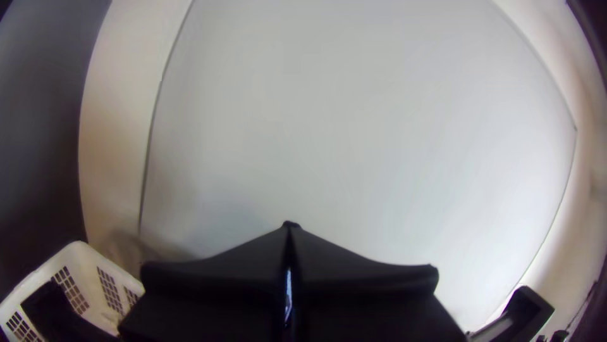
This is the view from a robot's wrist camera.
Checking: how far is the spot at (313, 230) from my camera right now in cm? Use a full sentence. The spot at (313, 230) appears at a camera distance of 59.7 cm.
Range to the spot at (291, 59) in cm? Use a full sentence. The spot at (291, 59) is at a depth of 48.4 cm.
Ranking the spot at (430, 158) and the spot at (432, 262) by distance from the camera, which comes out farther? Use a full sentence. Between the spot at (430, 158) and the spot at (432, 262), the greater distance from the camera belongs to the spot at (432, 262).
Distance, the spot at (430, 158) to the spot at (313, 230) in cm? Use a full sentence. In the real scene, the spot at (430, 158) and the spot at (313, 230) are separated by 38.2 cm, point to point.
